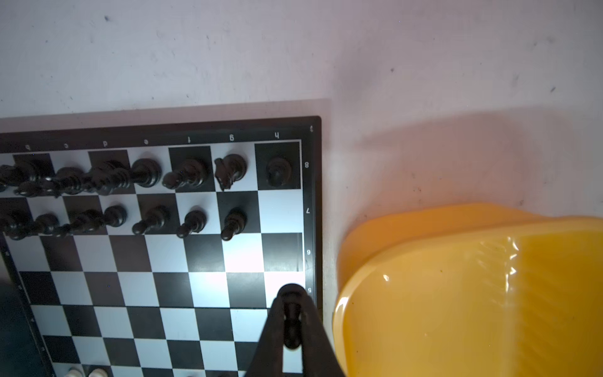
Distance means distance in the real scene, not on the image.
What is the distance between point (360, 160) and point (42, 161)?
244 millimetres

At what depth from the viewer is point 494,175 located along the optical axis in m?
0.16

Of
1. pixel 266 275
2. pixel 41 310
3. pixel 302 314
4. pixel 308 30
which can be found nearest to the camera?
pixel 302 314

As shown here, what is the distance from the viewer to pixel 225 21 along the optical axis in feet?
0.48

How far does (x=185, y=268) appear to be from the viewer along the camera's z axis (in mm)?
174

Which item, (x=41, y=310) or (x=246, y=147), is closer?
(x=246, y=147)

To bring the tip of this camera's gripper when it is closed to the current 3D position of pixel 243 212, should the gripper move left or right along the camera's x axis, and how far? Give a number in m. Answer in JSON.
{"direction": "left", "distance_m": 0.035}

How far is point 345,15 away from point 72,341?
0.35 metres

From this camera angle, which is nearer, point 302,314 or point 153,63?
point 302,314

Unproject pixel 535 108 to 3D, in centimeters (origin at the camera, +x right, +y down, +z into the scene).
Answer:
(16.8, -5.1, 14.5)

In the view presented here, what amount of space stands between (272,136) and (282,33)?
68 mm

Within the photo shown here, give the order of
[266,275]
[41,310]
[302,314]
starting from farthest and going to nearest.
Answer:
[41,310], [266,275], [302,314]

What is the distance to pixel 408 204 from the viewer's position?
0.17 m

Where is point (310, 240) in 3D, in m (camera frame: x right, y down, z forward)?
(0.015, 0.038, 0.161)

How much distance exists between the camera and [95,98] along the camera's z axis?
165 mm

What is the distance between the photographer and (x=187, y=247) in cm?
17.0

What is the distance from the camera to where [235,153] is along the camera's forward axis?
14.9 cm

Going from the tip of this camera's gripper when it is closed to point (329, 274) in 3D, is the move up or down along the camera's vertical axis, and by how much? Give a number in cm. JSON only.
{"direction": "down", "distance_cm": 2.0}

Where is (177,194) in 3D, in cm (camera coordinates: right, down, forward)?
(-8.5, 0.5, 16.0)

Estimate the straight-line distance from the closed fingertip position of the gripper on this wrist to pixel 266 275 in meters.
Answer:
0.08

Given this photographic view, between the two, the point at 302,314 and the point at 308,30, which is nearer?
the point at 302,314

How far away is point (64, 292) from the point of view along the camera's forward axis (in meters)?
0.19

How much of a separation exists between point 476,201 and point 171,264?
0.25 m

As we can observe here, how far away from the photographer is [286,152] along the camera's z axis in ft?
0.48

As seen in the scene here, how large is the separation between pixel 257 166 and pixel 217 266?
0.277 ft

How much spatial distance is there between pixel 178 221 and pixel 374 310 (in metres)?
0.18

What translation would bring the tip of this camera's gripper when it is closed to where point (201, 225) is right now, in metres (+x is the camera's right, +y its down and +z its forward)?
(-0.065, -0.024, 0.064)
